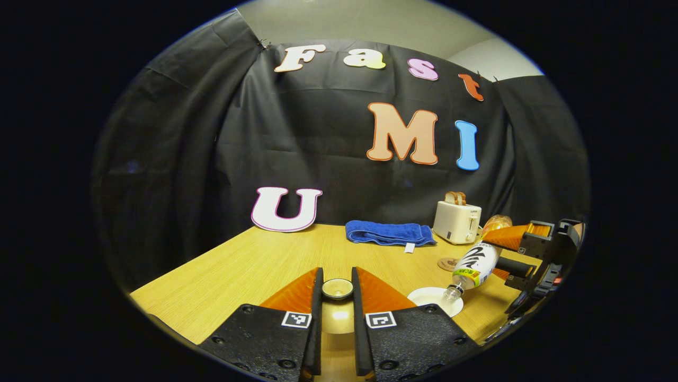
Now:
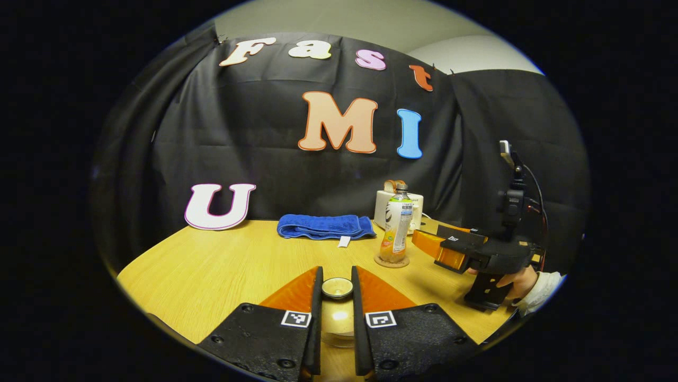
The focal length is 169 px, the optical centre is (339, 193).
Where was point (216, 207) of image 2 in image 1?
[284, 210]
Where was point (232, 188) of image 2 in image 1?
[298, 192]
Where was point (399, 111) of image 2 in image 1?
[457, 123]
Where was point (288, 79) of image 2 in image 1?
[350, 88]
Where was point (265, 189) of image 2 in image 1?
[331, 195]
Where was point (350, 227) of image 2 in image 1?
[414, 235]
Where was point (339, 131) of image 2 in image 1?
[404, 142]
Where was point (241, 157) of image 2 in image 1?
[308, 164]
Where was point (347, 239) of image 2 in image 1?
[412, 245]
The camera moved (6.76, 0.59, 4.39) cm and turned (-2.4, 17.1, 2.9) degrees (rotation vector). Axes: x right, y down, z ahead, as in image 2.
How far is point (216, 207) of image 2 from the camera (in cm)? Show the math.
Same point in image 1: (284, 210)
Lens distortion: too large to triangulate
Depth by eye ≈ 65.6 cm
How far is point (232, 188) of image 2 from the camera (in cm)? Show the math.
Same point in image 1: (298, 192)
Lens distortion: too large to triangulate
Depth by eye ≈ 68.6 cm
